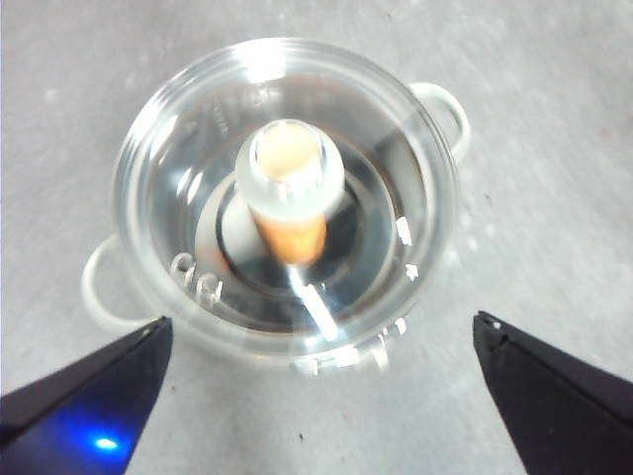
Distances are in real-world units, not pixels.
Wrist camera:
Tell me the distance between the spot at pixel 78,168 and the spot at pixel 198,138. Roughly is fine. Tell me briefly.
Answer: Just about 8 inches.
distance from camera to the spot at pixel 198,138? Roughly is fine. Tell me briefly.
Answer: Maybe 14 inches.
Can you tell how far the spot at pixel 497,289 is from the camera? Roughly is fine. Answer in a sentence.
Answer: It's roughly 18 inches from the lens.
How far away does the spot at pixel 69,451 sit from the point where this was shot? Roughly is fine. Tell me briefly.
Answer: Looks like 3 inches.
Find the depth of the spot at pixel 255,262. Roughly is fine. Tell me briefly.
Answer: Roughly 17 inches.
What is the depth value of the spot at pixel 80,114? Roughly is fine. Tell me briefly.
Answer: 19 inches or so.
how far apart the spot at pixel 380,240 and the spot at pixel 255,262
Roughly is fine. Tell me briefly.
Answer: Looks like 5 inches.
